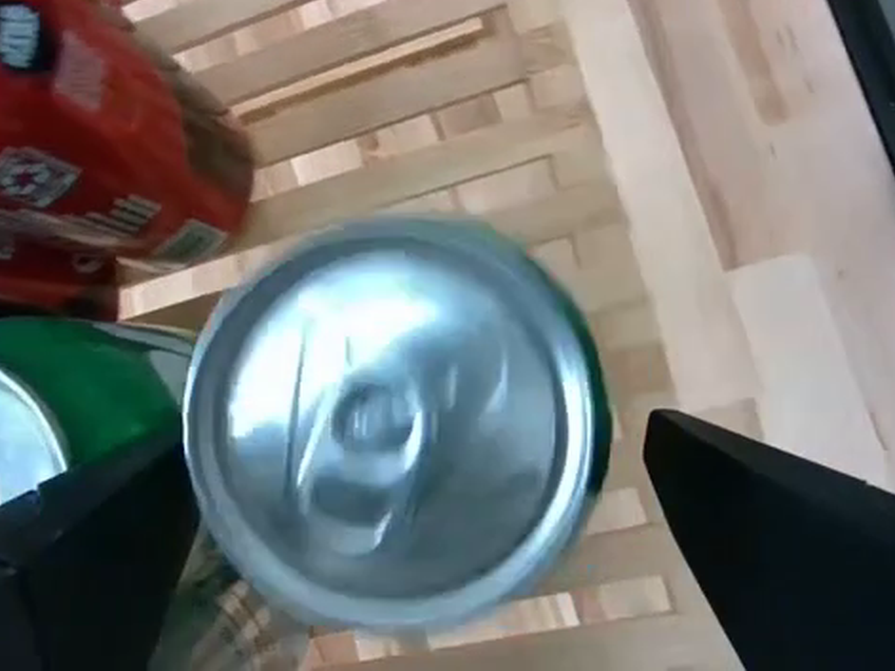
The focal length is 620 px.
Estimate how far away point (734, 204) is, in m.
0.335
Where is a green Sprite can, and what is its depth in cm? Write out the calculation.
Pixel: (394, 413)
Edges: (397, 217), (397, 630)
Size in the image = 630 - 217 = 413 px
Physical size ≈ 5.4 cm
Depth = focal length · physical size / size in the image = 620 · 5.4 / 413 = 8.1 cm
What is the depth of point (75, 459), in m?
0.095
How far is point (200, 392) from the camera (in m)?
0.088
